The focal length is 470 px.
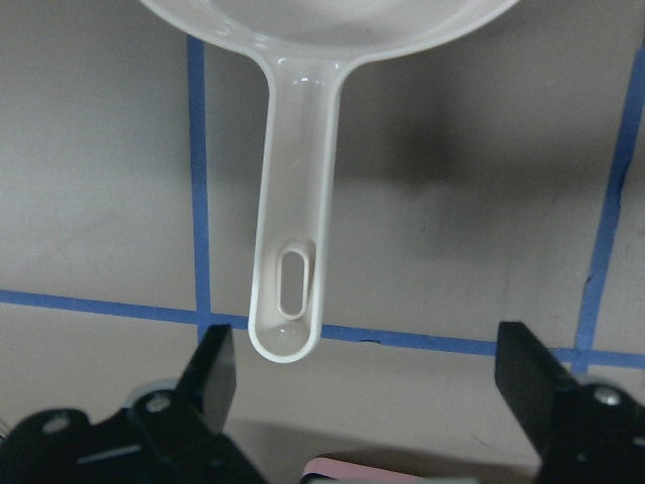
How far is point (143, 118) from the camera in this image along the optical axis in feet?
0.92

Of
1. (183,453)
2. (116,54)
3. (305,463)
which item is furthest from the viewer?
(305,463)

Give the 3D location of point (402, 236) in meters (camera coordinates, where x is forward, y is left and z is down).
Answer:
(0.272, -0.044, -0.003)

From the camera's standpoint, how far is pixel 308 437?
0.30 m

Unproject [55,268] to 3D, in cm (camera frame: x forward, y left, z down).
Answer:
(30.7, 17.9, 1.8)

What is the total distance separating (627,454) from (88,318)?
310mm

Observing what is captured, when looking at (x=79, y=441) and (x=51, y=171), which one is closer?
(x=79, y=441)

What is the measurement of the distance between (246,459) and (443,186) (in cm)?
20.8

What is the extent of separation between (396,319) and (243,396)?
11.2cm

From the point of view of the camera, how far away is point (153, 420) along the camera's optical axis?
0.314 ft

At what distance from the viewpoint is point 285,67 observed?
25.1 centimetres

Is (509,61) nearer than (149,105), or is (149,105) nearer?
(509,61)

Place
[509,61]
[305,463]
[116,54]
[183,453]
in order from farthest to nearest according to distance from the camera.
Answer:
[305,463] → [116,54] → [509,61] → [183,453]

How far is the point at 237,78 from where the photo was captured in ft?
0.88

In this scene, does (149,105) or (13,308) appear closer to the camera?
(149,105)

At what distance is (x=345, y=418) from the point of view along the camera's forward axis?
0.968 ft

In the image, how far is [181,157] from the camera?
11.03 inches

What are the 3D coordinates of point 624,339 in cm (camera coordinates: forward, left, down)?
(26.7, -17.1, 5.6)

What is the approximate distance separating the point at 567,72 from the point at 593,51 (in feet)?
0.05

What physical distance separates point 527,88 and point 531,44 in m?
0.02

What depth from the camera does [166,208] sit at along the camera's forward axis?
0.939 feet

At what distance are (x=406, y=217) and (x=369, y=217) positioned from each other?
2.1 centimetres

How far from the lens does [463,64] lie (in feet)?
0.83
